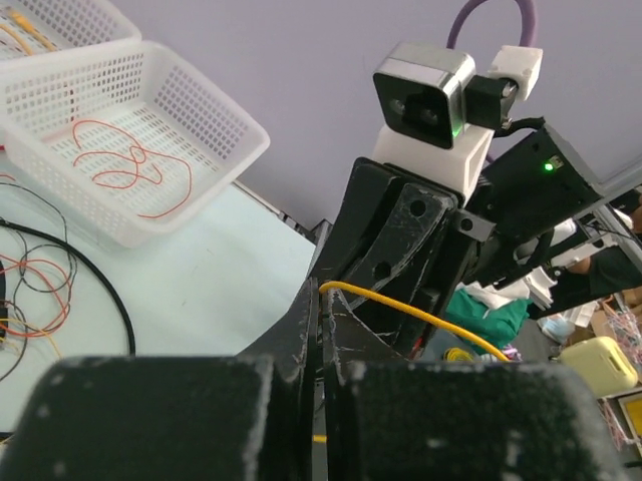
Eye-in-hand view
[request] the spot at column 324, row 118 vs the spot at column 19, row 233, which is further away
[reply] The spot at column 324, row 118.
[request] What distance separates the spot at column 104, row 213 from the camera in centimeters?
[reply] 46.8 cm.
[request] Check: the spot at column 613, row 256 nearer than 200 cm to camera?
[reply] Yes.
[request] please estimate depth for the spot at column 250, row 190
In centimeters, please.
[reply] 78.6 cm.
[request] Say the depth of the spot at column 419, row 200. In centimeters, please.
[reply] 18.0 cm.
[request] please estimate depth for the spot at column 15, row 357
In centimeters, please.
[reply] 39.1 cm.
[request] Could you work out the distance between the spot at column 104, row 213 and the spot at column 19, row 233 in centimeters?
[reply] 9.5 cm.
